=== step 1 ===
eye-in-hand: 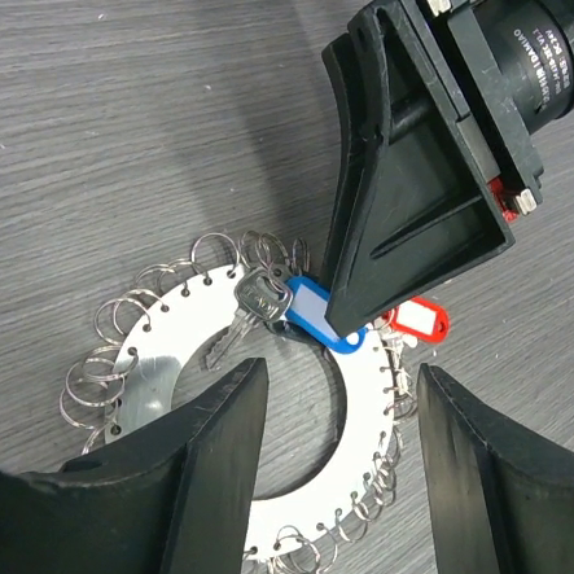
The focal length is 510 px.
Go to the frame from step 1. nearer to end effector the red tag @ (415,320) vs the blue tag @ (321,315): blue tag
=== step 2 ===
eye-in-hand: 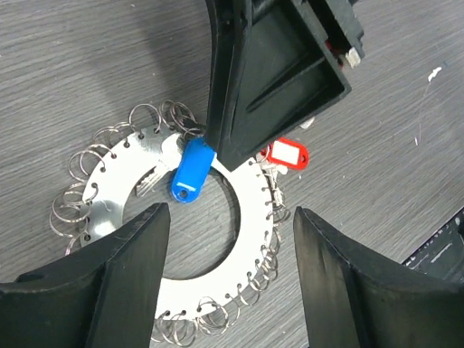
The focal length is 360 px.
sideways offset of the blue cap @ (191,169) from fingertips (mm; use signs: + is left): 29
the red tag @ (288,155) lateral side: right
